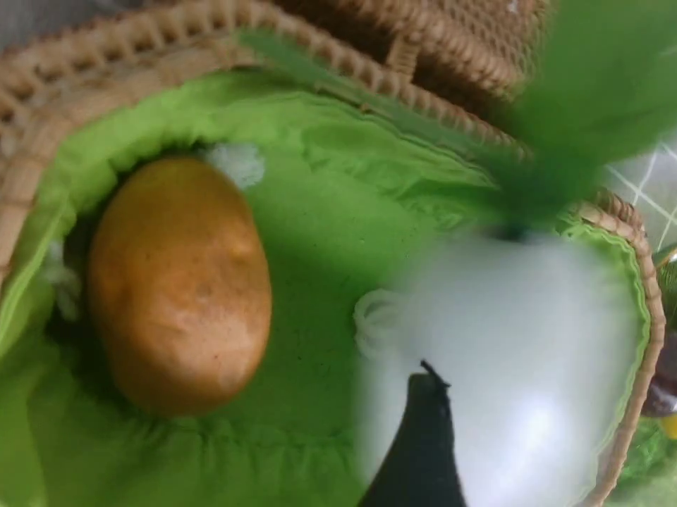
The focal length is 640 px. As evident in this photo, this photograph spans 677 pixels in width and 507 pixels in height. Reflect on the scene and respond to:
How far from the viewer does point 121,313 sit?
0.228 metres

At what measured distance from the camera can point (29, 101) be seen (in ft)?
0.570

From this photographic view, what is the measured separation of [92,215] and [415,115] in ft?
0.417

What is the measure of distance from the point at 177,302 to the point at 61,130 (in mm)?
73

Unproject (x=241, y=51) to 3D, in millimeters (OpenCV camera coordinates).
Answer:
(-28, -59, 190)

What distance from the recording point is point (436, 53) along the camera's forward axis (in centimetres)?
28.2

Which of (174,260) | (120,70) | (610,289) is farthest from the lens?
(610,289)

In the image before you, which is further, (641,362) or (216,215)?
(641,362)

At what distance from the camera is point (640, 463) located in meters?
0.485

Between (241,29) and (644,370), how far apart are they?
225 millimetres

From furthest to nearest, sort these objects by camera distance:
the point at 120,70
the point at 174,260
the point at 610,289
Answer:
the point at 610,289 > the point at 174,260 > the point at 120,70

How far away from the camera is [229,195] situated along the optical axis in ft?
0.799

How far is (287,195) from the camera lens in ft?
0.951

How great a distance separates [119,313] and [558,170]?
16.8cm

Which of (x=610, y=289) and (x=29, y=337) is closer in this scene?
(x=29, y=337)

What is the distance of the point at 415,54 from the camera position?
28.0 cm

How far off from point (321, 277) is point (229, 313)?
8.9 cm

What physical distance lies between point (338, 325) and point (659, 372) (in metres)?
0.237

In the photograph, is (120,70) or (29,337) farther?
(29,337)

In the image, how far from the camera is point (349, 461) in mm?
311

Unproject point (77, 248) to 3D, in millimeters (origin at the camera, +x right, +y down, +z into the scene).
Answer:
(-98, -2, 247)

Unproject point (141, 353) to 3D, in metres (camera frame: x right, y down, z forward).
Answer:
(-0.070, 0.036, 0.230)

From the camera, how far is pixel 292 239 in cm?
30.2
